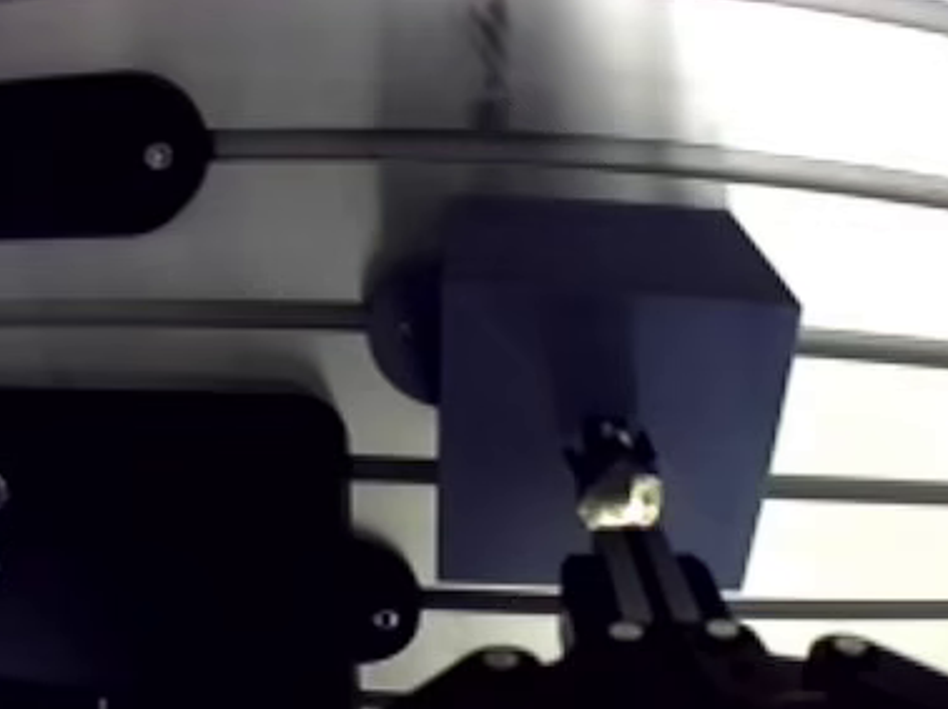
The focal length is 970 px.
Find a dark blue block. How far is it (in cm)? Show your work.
Location: (620, 309)
Endpoints: (442, 390), (781, 397)
Span in the image = √((781 − 442)² + (397 − 390)²) = 339 px
Actual span ≈ 7.2 cm
Distance = focal length × actual span ÷ span in the image = 970 × 7.2 ÷ 339 = 20.6 cm
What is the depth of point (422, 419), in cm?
28.5
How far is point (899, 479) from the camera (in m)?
0.293
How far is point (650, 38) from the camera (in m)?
0.222
